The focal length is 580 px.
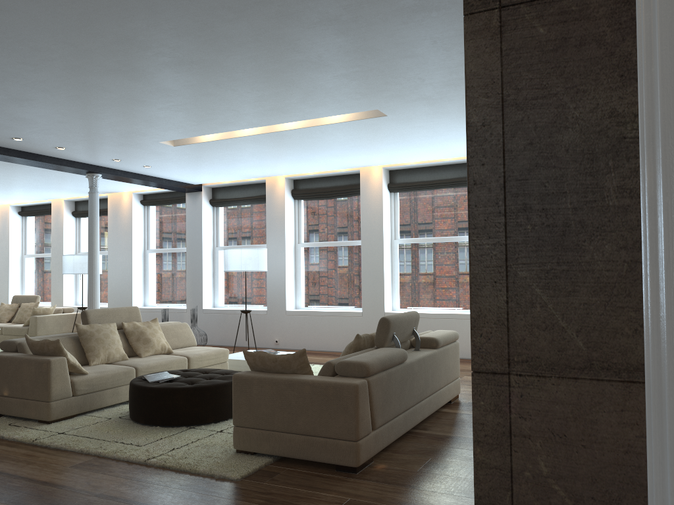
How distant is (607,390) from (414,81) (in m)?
4.14

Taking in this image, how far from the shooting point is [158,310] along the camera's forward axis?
11.4m

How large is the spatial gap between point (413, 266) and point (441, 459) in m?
5.56

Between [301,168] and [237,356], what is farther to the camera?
[301,168]

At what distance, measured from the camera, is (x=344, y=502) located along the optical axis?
10.9 feet

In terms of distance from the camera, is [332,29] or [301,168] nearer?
[332,29]

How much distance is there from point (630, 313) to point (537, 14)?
822mm

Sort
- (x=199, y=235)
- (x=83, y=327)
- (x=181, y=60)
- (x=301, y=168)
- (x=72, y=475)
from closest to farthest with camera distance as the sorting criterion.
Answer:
(x=72, y=475)
(x=181, y=60)
(x=83, y=327)
(x=301, y=168)
(x=199, y=235)

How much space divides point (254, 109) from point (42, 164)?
13.1 feet

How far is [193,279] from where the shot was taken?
11067 mm

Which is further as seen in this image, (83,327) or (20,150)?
(20,150)

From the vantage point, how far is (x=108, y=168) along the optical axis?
9.05m

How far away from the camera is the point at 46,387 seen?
16.8 ft

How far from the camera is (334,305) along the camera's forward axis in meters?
10.1

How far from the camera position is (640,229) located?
1444 millimetres

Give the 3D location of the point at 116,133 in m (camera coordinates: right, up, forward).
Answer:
(-2.62, 1.41, 6.92)

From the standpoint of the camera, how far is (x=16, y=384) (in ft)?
17.3

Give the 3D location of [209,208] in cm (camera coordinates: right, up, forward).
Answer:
(-245, 84, 1121)

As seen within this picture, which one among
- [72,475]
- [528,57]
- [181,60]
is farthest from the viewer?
[181,60]

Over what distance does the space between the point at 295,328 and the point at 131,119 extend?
16.0 ft

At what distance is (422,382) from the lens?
495 cm

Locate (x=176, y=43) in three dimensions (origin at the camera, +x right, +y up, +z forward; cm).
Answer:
(-117, 153, 426)

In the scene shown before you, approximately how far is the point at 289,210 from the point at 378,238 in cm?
186
